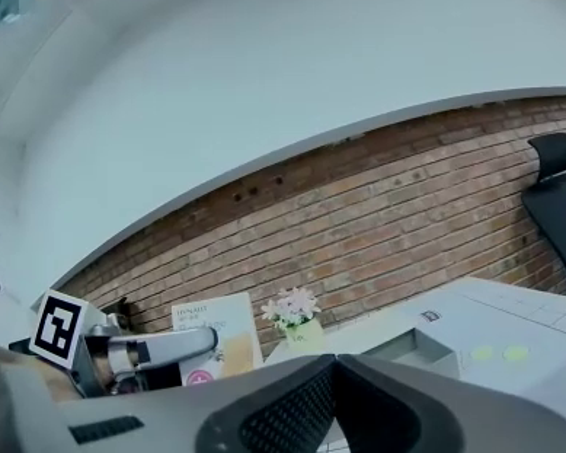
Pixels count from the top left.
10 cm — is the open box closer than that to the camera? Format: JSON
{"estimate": false}

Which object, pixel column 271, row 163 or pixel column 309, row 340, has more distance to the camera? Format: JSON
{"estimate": "pixel column 271, row 163"}

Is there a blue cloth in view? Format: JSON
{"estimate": false}

